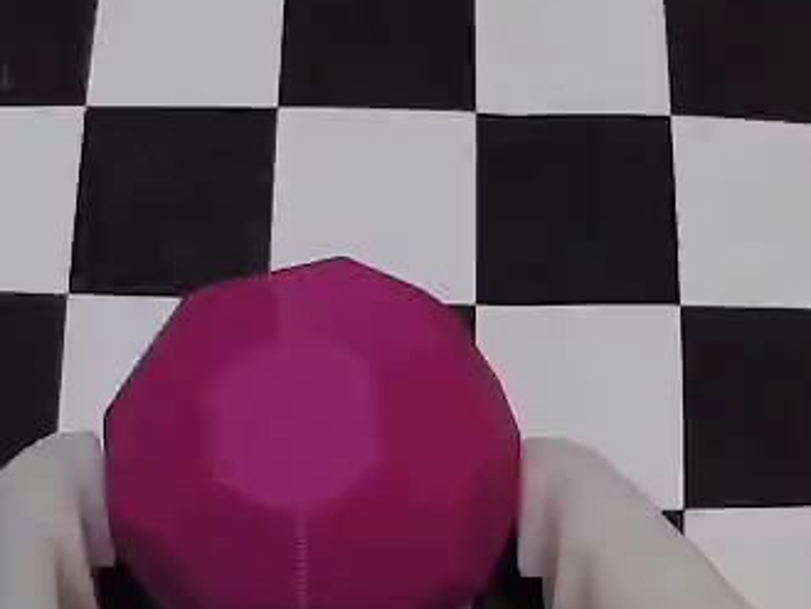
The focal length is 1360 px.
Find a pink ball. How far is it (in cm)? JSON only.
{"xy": [316, 440], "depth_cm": 10.4}
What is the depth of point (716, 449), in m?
0.13
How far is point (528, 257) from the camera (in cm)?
13.4
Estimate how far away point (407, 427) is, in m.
0.11
